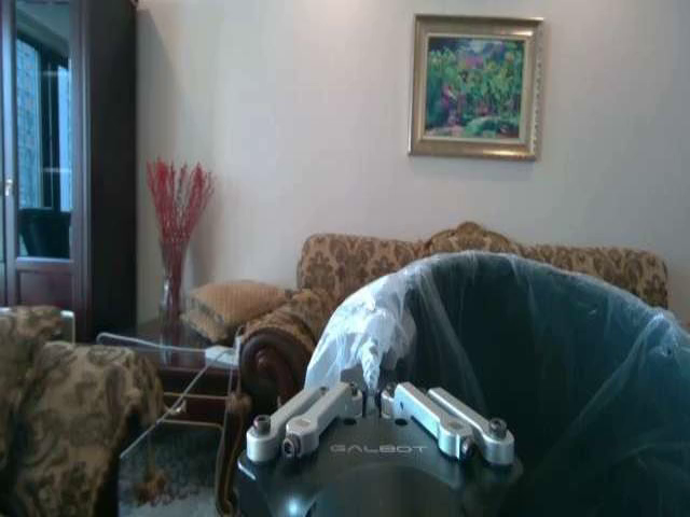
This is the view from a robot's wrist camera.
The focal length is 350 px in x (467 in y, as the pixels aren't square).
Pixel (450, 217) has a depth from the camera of 7.4ft.
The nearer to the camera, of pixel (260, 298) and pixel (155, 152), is pixel (260, 298).
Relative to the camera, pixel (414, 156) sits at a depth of 7.4ft.
